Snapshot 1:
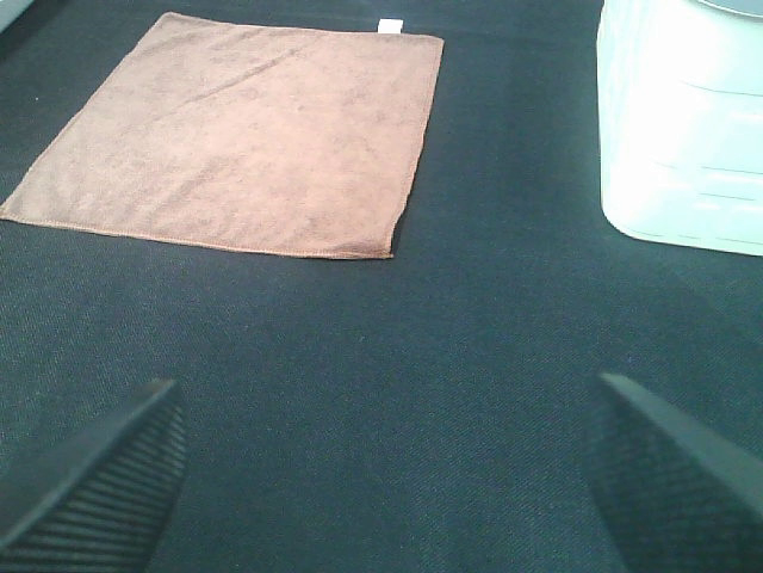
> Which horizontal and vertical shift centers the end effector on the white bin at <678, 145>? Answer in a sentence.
You point straight at the white bin at <678, 145> after moving 19.7 cm to the right and 0.7 cm up.
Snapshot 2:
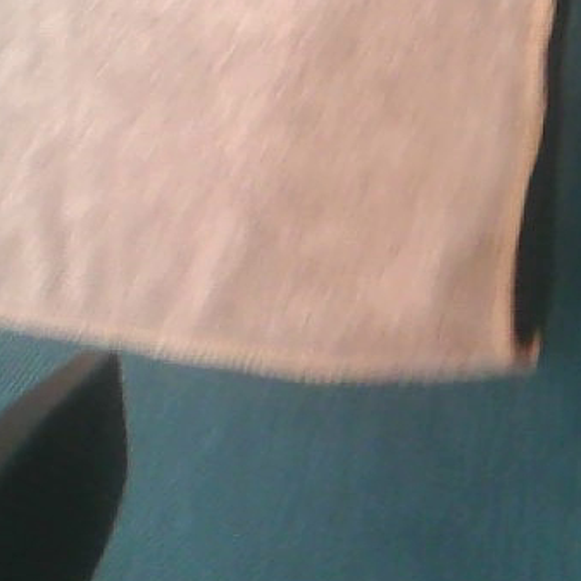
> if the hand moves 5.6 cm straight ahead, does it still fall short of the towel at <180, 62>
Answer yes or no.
yes
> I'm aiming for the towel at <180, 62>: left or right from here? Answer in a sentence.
To center on the towel at <180, 62>, the arm must translate left.
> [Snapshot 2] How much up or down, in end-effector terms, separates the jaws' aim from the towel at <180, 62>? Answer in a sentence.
Viewed through the wrist-mounted camera, the towel at <180, 62> is displaced vertically from the gripper's boresight by 2.4 cm up.
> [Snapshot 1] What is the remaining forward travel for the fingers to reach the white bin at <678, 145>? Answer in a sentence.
Projected onto the approach axis, the distance from the fingertips to the white bin at <678, 145> comes to 28.3 cm.
